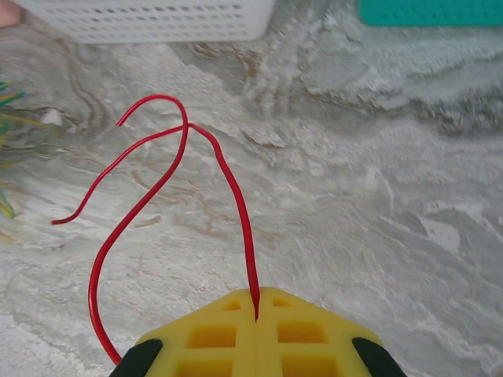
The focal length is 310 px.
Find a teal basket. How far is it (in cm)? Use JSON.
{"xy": [376, 12], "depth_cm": 28.2}
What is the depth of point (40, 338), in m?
0.24
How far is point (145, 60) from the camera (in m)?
0.30
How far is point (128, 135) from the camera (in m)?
0.28
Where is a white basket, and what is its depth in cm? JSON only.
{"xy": [91, 21], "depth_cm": 26.3}
